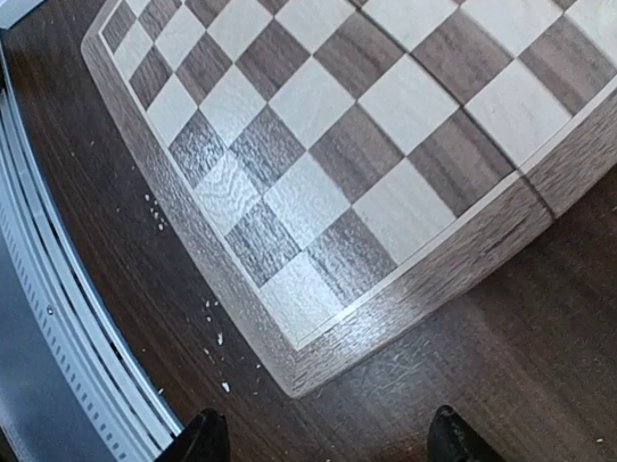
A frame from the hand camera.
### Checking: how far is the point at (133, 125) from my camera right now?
21.0 cm

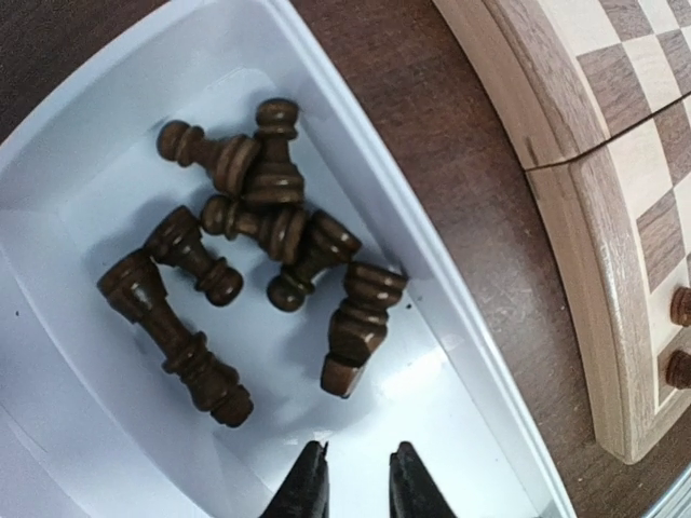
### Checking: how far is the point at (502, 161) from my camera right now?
11.2 cm

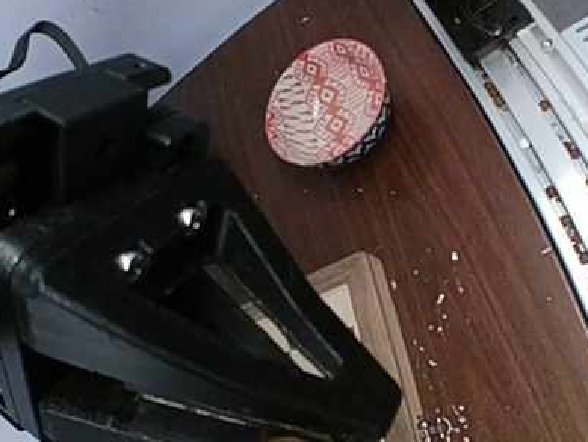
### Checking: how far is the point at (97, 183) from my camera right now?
10.6 cm

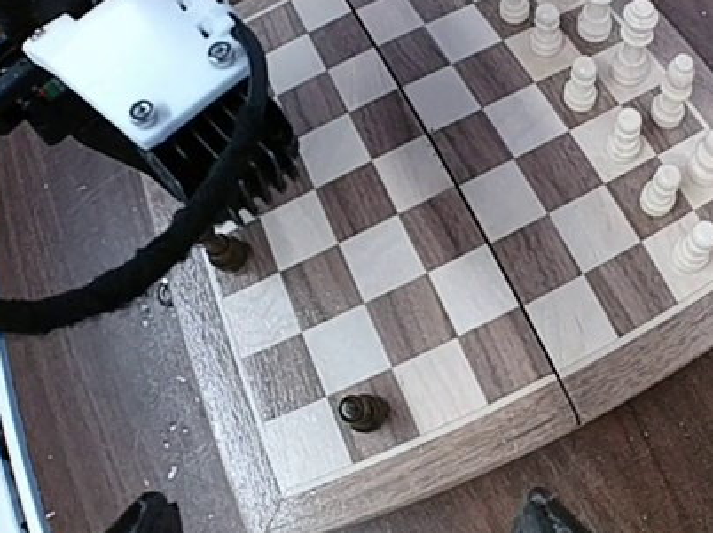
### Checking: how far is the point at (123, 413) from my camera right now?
29.4 cm

